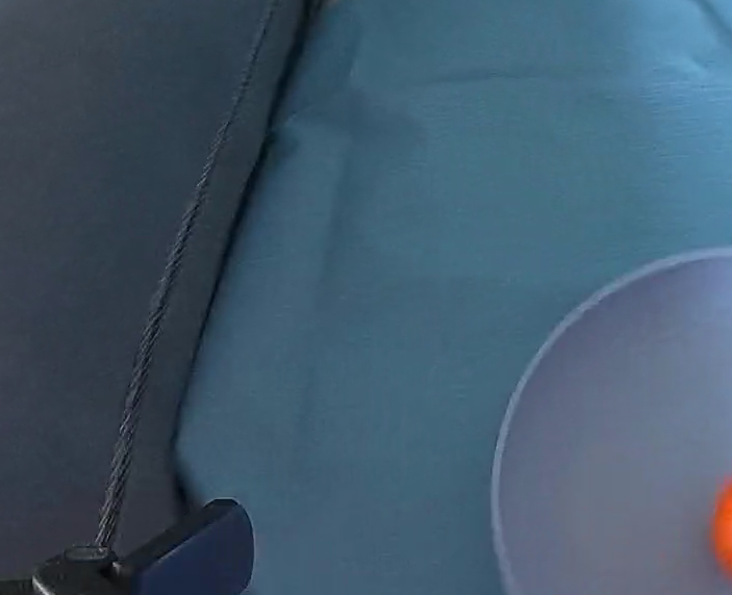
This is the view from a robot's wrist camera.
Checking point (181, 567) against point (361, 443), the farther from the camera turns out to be point (361, 443).
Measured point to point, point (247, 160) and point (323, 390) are 6 inches apart.
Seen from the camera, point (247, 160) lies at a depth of 16 inches.
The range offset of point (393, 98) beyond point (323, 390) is 4 inches.
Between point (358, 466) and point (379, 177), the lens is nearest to point (358, 466).
